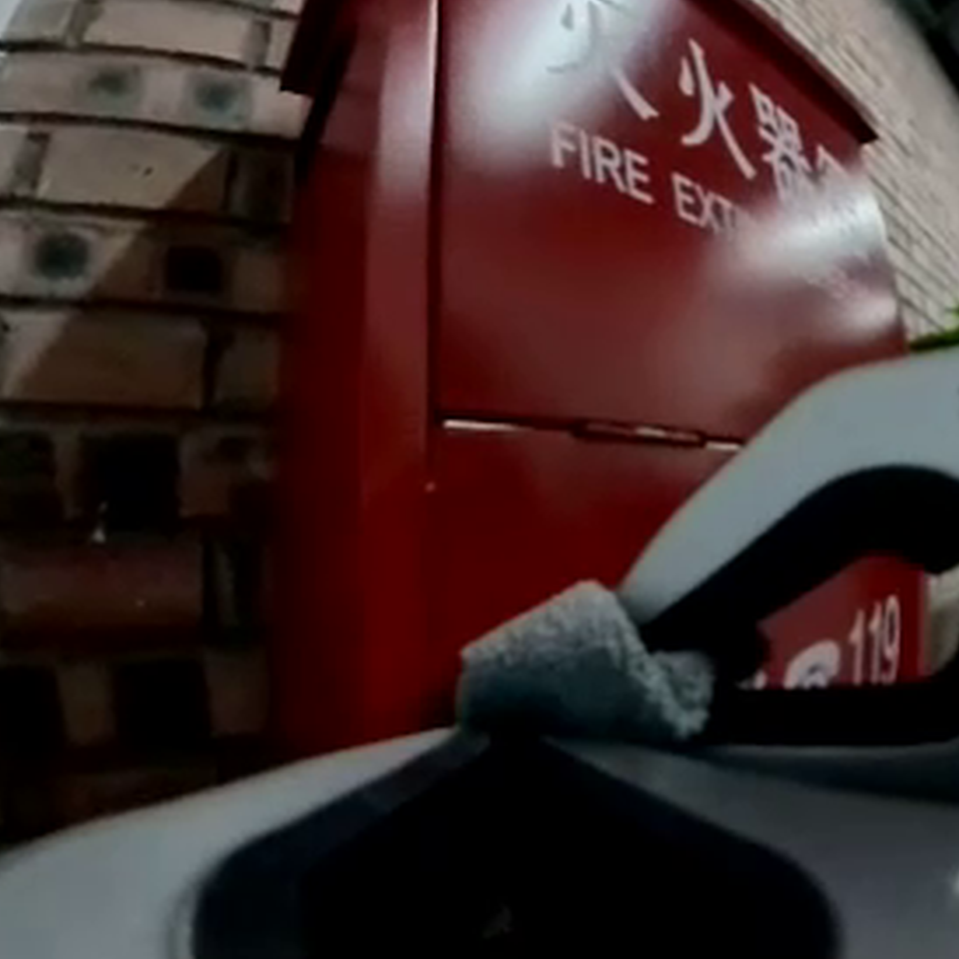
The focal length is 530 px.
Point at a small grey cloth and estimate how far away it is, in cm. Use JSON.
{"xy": [582, 663], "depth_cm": 8.6}
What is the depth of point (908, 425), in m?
0.079
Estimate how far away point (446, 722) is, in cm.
10.9
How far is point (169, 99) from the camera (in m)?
0.264
